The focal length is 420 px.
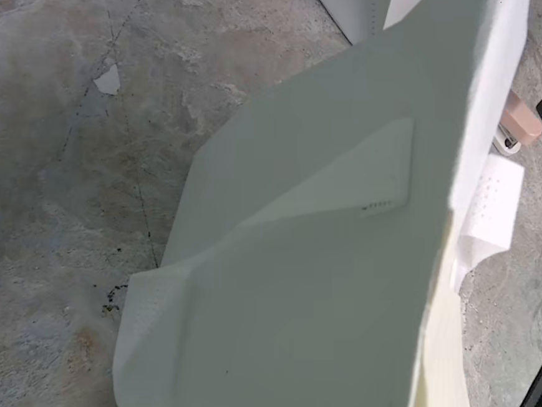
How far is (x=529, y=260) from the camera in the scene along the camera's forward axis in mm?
348

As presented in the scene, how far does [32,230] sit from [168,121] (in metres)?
0.10

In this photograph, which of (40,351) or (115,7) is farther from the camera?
(115,7)

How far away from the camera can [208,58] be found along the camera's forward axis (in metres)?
0.35

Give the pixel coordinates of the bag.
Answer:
[300,293]

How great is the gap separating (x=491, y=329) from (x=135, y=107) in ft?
1.06

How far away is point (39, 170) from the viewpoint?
1.019 ft

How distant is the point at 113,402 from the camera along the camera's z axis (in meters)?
0.29

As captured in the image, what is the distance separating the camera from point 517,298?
1.110 ft

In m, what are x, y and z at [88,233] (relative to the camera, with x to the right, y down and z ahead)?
(-0.108, 0.019, 0.305)

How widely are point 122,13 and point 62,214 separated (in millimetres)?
140

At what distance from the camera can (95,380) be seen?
0.950 ft

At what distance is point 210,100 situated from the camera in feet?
1.11

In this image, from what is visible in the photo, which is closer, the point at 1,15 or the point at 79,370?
the point at 79,370

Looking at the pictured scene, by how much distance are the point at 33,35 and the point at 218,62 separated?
0.11m

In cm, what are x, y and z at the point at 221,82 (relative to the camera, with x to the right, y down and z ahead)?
(-3.3, -8.5, 34.3)

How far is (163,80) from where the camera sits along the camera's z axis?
0.34 meters

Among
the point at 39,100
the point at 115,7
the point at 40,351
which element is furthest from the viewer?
the point at 115,7
